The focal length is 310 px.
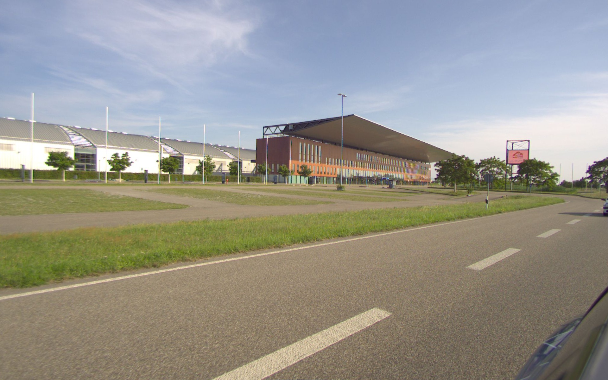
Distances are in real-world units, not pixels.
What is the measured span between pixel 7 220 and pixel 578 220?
26.7 m

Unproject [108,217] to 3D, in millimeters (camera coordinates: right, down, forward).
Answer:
(-10513, 1623, 17243)

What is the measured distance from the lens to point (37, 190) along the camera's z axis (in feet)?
105

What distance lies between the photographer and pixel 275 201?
31.2 m

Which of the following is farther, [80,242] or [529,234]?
[529,234]

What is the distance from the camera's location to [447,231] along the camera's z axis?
1074cm

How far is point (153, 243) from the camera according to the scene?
752 centimetres

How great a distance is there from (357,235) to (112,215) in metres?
14.7

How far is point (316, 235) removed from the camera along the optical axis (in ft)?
29.2

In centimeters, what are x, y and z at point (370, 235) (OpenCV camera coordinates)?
(218, 145, 970)

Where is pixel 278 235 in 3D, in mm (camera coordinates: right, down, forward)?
(-569, 1245, 8314)

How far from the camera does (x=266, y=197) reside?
36841 mm

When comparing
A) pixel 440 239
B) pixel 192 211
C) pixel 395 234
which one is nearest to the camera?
pixel 440 239

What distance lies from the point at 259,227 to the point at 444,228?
21.7ft

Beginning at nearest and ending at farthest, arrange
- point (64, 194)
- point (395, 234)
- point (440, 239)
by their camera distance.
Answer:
point (440, 239) → point (395, 234) → point (64, 194)

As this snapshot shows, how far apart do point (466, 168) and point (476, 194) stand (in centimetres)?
1525

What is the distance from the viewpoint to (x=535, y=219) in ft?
49.3

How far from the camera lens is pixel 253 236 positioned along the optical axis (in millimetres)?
8862

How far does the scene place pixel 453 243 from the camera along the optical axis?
8.37 metres

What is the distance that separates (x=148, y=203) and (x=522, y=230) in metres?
23.6

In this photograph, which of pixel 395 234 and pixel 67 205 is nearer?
pixel 395 234

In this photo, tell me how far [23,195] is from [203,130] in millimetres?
40965

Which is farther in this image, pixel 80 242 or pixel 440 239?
pixel 440 239
